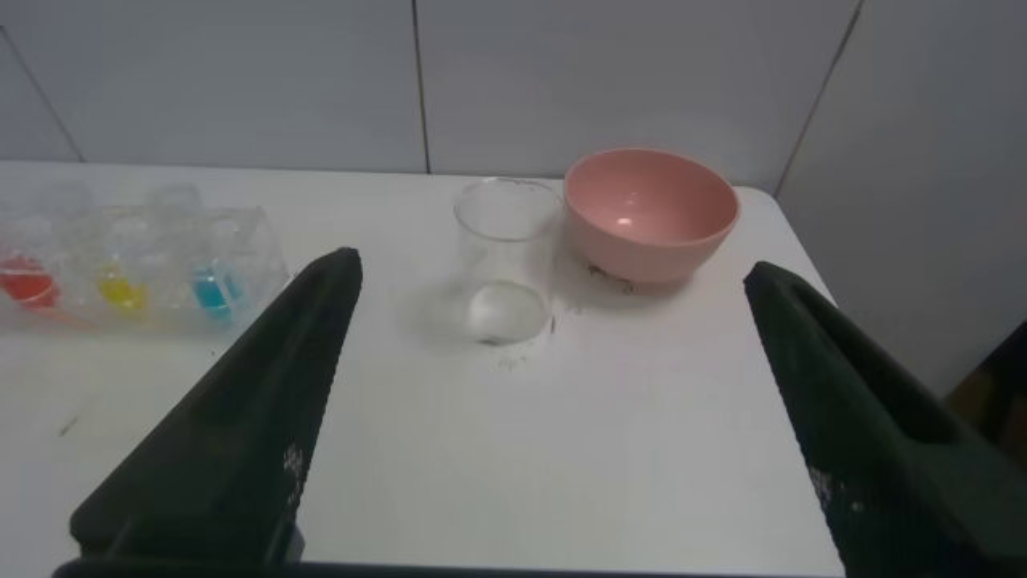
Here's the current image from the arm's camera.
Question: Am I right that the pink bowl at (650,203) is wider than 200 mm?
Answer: No.

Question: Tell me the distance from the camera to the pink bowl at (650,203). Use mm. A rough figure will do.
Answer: ~505 mm.

